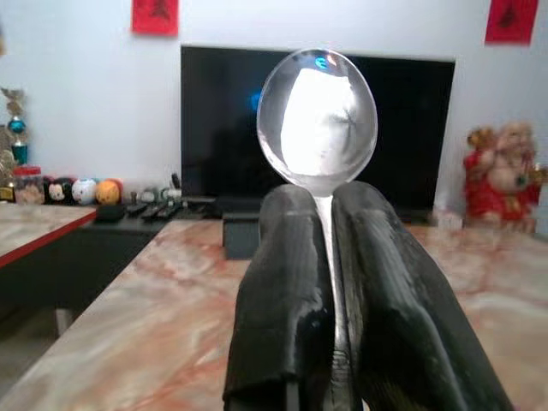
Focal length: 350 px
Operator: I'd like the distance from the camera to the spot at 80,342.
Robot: 37.3 cm
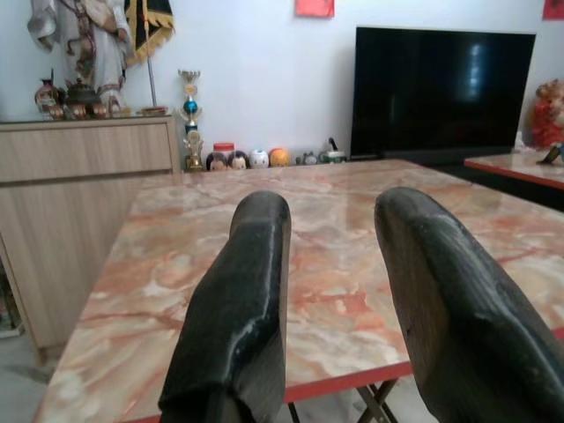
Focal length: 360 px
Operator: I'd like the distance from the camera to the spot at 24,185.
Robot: 106.0 cm
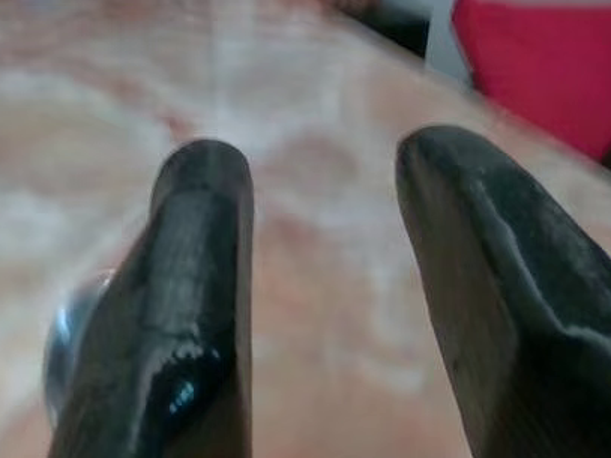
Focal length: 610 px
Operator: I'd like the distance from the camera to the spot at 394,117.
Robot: 37.1 cm
